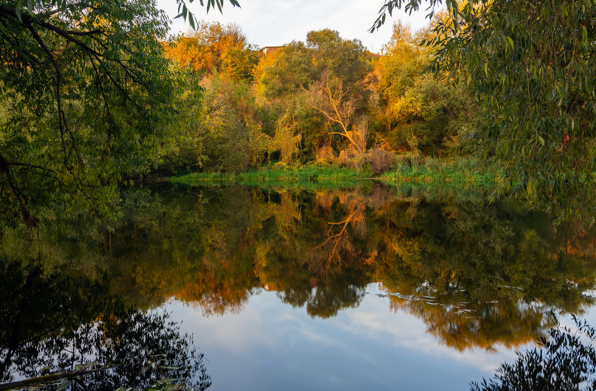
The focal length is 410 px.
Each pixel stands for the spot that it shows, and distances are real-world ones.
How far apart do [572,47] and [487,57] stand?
797 millimetres

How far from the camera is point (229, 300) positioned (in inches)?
236

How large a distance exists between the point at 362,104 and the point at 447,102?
23.7 ft

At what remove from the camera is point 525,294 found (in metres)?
5.81

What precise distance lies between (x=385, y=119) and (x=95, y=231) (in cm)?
2797

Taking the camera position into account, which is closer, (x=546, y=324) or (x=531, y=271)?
(x=546, y=324)

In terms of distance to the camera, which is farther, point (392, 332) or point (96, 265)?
point (96, 265)

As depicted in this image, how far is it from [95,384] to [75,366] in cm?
43

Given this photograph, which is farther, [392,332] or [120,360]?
[392,332]

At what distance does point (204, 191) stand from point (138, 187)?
6.50 meters

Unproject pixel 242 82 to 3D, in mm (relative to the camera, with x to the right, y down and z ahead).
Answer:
(-5092, -10342, 37062)

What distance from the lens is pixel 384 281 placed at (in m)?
6.84

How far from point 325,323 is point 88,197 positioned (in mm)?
4489

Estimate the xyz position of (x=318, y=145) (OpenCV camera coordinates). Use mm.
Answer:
(1788, -4373, 35281)

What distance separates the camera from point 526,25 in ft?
13.4

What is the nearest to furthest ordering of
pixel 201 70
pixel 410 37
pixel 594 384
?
pixel 594 384
pixel 201 70
pixel 410 37

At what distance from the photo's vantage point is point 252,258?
838cm

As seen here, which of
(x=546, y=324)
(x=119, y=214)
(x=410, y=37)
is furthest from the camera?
(x=410, y=37)

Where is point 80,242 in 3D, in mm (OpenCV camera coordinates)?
(-4954, 1070, 9273)

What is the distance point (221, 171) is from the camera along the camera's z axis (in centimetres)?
3425

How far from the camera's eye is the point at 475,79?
4.55 m

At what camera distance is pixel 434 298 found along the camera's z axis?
18.9 ft

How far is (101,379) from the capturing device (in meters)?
3.56
